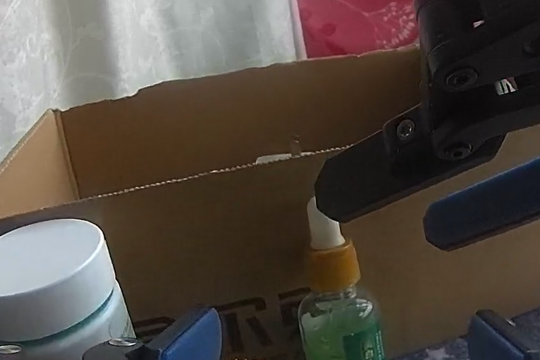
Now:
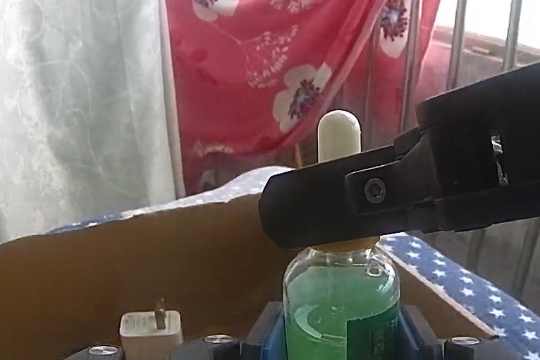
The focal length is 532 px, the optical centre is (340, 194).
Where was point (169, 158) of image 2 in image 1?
hidden
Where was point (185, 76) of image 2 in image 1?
[316, 49]
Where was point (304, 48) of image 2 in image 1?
hidden
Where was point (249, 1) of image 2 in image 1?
out of view
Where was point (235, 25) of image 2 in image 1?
out of view
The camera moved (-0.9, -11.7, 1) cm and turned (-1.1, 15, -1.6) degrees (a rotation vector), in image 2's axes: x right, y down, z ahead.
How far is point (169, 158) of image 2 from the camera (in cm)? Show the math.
Same point in image 1: hidden, so can't triangulate
Depth by eye ≈ 114.3 cm
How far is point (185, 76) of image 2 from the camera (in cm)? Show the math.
Same point in image 1: (316, 49)
Lens distortion: too large to triangulate
Depth by eye ≈ 135.8 cm
